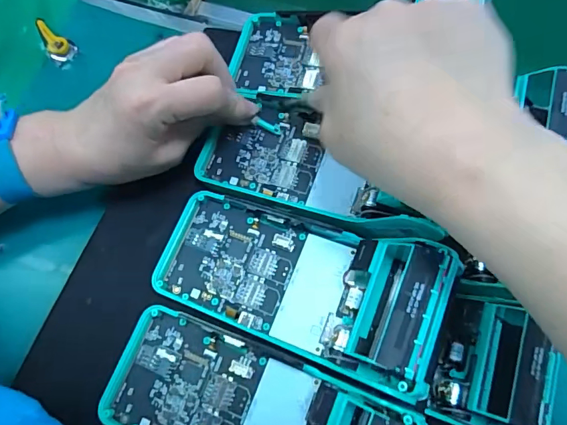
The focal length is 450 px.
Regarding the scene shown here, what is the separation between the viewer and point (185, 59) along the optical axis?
27.3cm

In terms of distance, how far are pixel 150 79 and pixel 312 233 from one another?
137mm

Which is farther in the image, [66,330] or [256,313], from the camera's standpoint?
[66,330]

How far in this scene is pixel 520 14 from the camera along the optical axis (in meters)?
0.66

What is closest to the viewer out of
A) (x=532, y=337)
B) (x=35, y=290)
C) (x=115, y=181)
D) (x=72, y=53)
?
(x=532, y=337)

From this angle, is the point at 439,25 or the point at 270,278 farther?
the point at 270,278

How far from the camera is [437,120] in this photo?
0.18m

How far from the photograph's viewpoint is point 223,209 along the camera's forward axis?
1.004 ft

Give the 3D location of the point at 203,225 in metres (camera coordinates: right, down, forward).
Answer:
(-0.054, 0.008, 0.305)

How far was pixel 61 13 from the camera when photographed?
0.40 meters

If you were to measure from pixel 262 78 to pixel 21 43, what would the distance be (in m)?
0.23

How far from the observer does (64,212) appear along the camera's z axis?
34.6 centimetres

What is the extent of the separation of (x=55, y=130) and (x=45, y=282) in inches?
4.96

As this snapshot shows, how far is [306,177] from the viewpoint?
1.010 feet

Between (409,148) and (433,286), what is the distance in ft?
0.24

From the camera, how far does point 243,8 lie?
0.41m

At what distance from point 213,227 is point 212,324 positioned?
0.215 feet

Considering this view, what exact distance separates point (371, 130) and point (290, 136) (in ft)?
0.44

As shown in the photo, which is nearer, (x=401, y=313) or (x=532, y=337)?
(x=401, y=313)

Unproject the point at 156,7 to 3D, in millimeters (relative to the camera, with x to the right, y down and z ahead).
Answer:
(-113, -182, 403)

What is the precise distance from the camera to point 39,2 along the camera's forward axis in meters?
0.40

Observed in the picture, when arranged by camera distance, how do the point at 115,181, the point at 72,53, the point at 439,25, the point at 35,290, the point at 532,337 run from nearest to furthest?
the point at 439,25 → the point at 532,337 → the point at 115,181 → the point at 35,290 → the point at 72,53

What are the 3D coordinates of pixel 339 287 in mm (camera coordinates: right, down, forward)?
(34, 46, 278)
